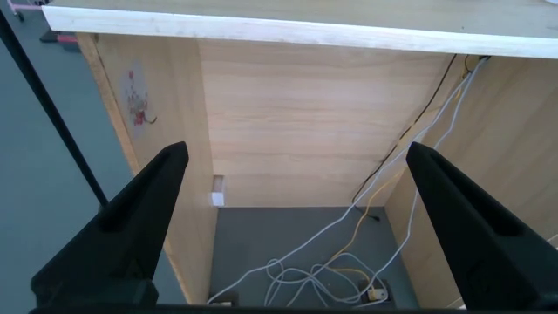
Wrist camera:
Tell me which of the spot at pixel x=241, y=285 and the spot at pixel x=438, y=92 sits nearer to the lens.
A. the spot at pixel x=241, y=285
B. the spot at pixel x=438, y=92
Answer:
B
How far from the camera would you say the spot at pixel x=418, y=281 is?
A. 106.2 cm
B. 55.3 cm
Answer:
A
In terms of depth, which comes first from the camera: the spot at pixel x=268, y=154 or the spot at pixel x=66, y=78?
A. the spot at pixel x=66, y=78
B. the spot at pixel x=268, y=154
Answer:
B
